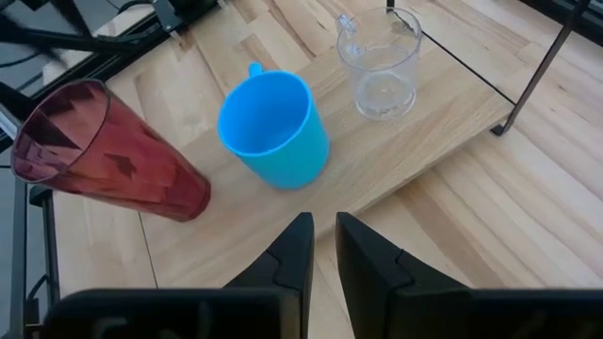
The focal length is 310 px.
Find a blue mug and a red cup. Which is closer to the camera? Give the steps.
Blue mug: at (270, 128), depth ≈ 33.6 cm
Red cup: at (89, 151), depth ≈ 21.8 cm
Compare the depths: 21.8 < 33.6
Answer: red cup
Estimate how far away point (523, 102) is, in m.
0.283
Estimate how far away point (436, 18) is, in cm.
42.1
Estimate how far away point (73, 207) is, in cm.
48.0
